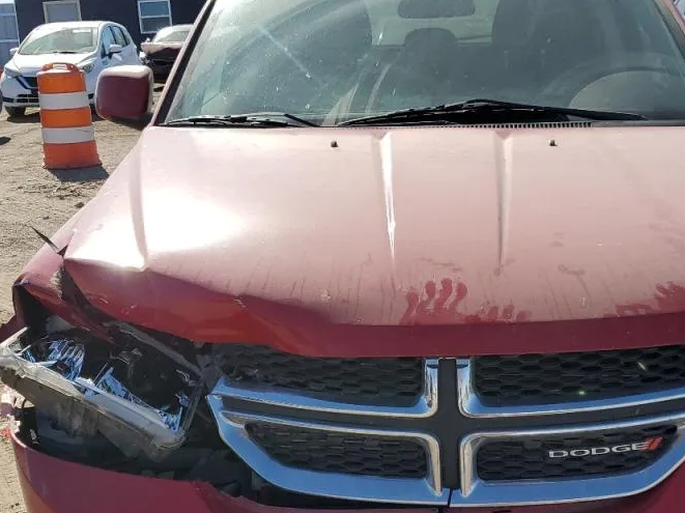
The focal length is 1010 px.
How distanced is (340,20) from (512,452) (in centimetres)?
192

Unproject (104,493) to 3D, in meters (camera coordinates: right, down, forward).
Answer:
(-0.46, 0.46, 1.98)

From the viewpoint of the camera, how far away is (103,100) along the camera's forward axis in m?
3.71

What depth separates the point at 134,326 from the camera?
2119mm

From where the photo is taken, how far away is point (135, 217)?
2.37 meters

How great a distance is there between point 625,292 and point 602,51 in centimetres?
153

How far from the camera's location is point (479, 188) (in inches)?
91.3

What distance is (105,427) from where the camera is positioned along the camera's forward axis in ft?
6.78

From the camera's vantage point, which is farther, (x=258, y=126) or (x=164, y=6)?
(x=164, y=6)

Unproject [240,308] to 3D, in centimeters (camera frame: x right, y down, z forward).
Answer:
(-19, 10, 194)

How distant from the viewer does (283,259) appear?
205 cm

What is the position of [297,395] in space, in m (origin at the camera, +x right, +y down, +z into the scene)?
(-0.08, 0.26, 1.93)

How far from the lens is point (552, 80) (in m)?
3.10

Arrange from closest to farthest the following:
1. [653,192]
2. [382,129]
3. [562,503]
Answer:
[562,503], [653,192], [382,129]

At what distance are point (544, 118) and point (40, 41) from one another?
16445 millimetres

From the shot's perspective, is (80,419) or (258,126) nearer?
(80,419)

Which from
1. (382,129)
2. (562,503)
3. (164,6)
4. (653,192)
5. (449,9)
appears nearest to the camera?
(562,503)

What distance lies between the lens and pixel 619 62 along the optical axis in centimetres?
315

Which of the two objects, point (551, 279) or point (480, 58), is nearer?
point (551, 279)

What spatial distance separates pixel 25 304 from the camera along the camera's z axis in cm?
231

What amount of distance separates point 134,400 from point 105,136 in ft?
43.9

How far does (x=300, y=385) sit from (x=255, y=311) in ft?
0.54

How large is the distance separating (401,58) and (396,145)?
0.67 m
